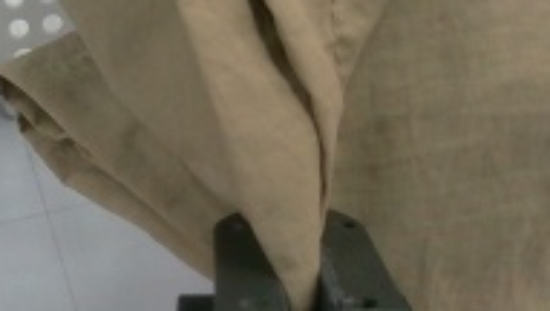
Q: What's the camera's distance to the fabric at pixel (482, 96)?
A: 12.2 centimetres
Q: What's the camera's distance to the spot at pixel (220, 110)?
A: 9.2 centimetres
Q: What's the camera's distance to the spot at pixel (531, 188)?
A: 12.7 centimetres
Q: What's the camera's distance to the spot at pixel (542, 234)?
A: 13.0 centimetres
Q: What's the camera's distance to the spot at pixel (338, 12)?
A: 10.8 centimetres
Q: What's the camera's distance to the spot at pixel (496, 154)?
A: 12.4 centimetres
